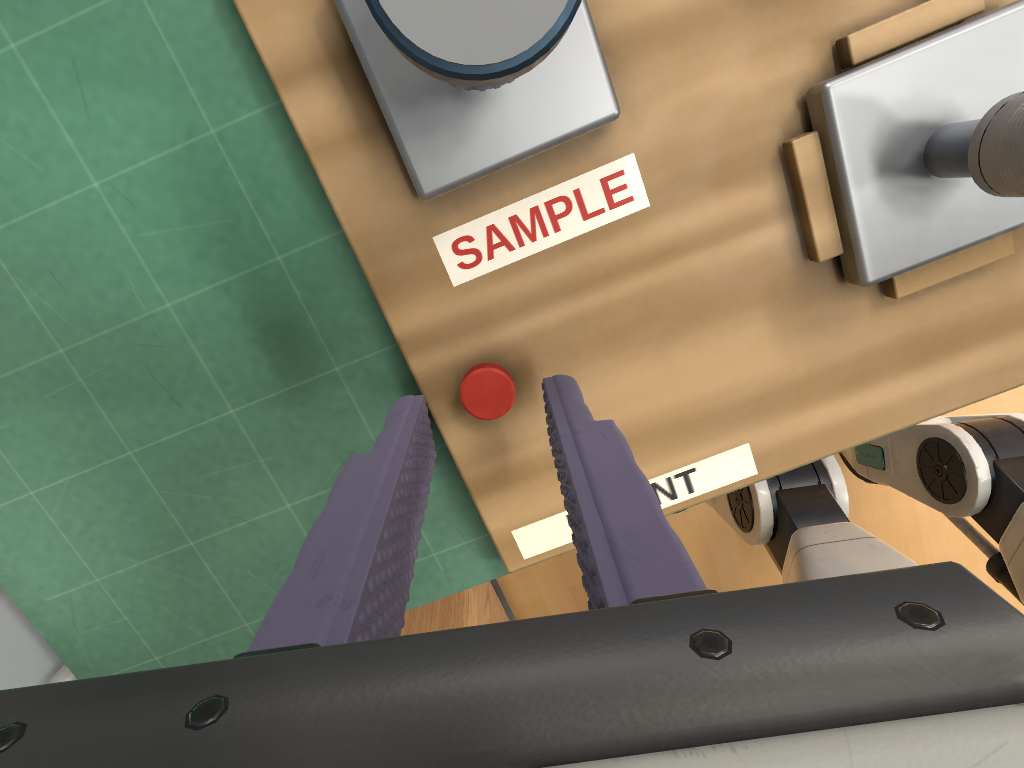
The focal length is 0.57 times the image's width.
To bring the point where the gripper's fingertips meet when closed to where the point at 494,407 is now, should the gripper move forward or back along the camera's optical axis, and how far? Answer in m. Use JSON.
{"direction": "forward", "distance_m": 0.027}

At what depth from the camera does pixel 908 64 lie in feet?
0.648

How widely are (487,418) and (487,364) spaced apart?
0.071 feet

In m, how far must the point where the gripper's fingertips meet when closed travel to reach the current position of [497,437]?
0.043

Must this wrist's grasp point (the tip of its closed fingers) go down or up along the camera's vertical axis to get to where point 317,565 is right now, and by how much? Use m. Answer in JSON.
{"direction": "down", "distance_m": 0.023}

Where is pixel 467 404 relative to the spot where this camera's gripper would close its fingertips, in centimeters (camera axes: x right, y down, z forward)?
(-0.9, -0.4, 2.6)

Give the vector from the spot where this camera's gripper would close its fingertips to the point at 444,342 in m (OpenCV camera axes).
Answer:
(-0.018, -0.028, 0.027)

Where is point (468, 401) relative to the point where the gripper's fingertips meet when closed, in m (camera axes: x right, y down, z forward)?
(-0.009, -0.005, 0.026)

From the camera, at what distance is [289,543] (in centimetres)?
27.4

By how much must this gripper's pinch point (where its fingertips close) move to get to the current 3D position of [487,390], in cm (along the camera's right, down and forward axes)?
(-0.1, -0.9, 2.5)

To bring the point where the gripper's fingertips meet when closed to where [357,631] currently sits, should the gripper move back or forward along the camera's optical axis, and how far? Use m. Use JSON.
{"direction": "back", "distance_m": 0.109}

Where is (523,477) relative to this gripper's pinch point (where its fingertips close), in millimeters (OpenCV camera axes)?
(13, 29, 48)

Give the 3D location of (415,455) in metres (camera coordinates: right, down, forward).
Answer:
(-0.028, 0.020, 0.170)

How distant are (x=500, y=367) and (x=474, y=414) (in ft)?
0.070

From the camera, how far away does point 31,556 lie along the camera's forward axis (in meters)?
0.271

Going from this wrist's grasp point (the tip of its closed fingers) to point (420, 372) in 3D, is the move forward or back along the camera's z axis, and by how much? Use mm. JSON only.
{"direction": "forward", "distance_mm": 31}

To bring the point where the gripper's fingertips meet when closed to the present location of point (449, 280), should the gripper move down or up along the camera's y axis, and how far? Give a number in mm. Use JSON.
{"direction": "up", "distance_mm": 52}

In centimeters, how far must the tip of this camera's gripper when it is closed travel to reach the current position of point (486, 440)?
4.3

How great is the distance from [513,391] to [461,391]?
0.067ft

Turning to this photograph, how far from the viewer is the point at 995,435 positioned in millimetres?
717
